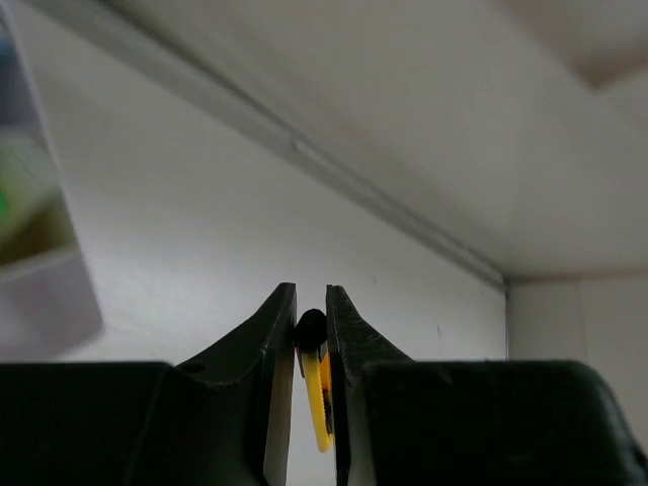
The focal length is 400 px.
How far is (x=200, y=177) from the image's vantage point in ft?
1.142

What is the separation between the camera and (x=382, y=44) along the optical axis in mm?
303

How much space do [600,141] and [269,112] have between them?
320mm

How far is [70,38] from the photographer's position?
28.8 cm

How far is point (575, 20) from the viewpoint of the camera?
266 millimetres

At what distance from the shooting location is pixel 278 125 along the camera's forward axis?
42.8 centimetres

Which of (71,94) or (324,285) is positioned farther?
(324,285)

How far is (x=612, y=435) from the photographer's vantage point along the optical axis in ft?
0.099

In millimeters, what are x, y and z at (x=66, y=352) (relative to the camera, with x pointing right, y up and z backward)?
(-134, -54, -202)

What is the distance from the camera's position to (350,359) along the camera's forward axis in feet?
0.254

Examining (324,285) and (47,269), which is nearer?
(47,269)

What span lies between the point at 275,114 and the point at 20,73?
0.902ft

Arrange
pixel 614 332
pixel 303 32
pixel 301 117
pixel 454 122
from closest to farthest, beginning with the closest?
pixel 303 32 → pixel 454 122 → pixel 301 117 → pixel 614 332

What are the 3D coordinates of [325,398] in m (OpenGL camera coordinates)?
(0.000, -0.054, -0.143)

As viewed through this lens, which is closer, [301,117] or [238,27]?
[238,27]

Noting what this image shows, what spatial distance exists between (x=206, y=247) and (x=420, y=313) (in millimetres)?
344

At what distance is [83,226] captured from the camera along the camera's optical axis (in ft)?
0.903

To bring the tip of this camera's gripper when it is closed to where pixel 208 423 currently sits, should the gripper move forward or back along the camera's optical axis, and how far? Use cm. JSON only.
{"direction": "back", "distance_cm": 10.0}

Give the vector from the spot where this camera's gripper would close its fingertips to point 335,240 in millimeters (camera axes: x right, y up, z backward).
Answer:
(16, 26, -312)

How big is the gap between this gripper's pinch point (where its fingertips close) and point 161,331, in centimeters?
20.2

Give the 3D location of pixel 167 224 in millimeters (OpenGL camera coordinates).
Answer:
(-129, 20, -320)

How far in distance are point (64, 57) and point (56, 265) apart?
0.185m

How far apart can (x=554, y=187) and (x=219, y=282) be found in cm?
38.6

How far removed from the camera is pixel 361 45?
30.8 cm

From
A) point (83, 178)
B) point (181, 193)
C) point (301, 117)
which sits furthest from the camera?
point (301, 117)

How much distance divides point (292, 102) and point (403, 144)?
4.95 inches

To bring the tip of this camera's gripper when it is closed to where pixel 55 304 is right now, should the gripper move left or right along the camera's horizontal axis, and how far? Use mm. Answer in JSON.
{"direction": "left", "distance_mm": 127}
